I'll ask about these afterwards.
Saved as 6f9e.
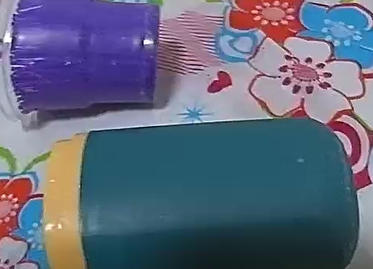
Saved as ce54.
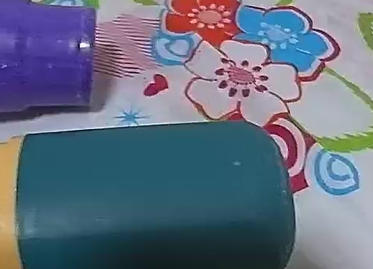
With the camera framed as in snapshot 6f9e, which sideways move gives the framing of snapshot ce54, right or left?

Right.

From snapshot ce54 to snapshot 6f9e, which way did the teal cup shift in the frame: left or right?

Right.

